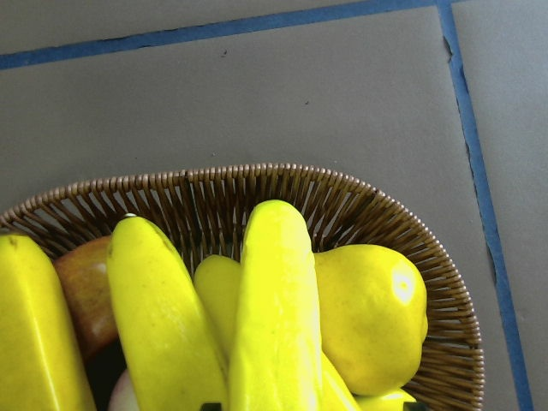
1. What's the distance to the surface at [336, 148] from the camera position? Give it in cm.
Roughly 27.0 centimetres.
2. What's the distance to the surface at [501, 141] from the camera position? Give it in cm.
Roughly 27.8 centimetres.
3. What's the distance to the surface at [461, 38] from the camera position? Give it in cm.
Roughly 28.0 centimetres.
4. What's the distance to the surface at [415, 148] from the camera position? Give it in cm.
Roughly 27.3 centimetres.
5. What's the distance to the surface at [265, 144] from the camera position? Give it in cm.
Roughly 26.7 centimetres.
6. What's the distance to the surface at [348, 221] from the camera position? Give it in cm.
Roughly 24.4 centimetres.
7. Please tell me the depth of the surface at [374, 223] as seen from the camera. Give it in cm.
Roughly 23.7 centimetres.
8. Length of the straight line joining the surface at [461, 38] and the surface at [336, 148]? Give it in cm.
Roughly 12.0 centimetres.
